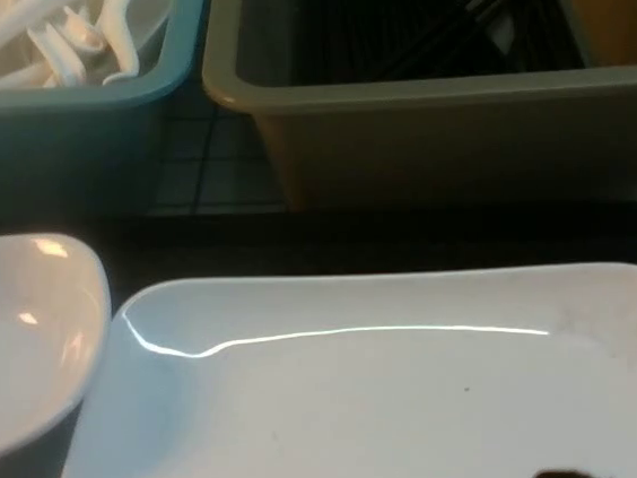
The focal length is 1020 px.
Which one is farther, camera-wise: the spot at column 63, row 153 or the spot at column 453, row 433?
The farther one is the spot at column 63, row 153.

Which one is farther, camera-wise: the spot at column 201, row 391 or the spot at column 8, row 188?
The farther one is the spot at column 8, row 188.

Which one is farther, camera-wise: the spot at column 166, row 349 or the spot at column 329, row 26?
The farther one is the spot at column 329, row 26.

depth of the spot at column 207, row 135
Estimated at 23.2 in.

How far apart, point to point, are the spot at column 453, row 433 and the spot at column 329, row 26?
~13.6 in

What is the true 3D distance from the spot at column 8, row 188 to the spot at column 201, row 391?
About 6.1 in, straight-line.

